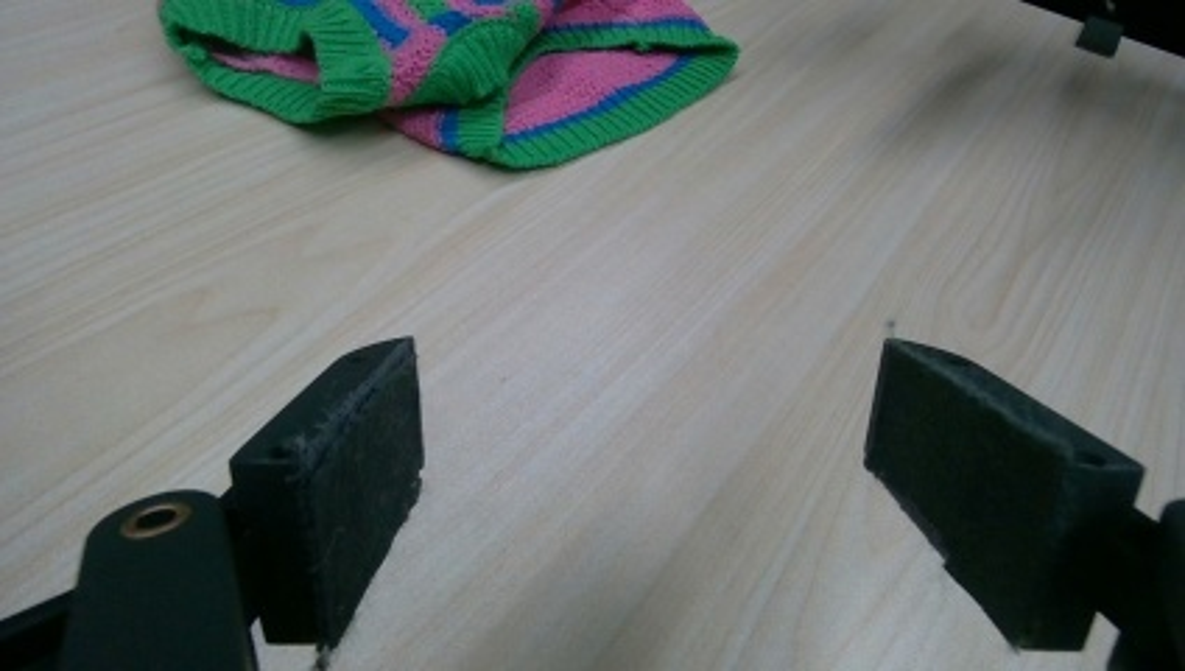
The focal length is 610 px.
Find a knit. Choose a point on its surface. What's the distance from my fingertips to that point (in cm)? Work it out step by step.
Where the fingertips would meet: at (644, 376), depth ≈ 11.4 cm
Knit: at (515, 82), depth ≈ 26.0 cm
Ahead = object depth - fingertip depth = 26.0 - 11.4 = 14.6 cm
Right of the fingertips ≈ -4.3 cm
Down from the fingertips ≈ -11.6 cm
Total distance = √(ahead² + right² + down²) = √(14.6² + (-4.3)² + (-11.6)²) = 19.1 cm
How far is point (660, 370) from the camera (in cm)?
18.0
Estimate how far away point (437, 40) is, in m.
0.22
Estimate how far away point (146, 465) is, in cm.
14.8
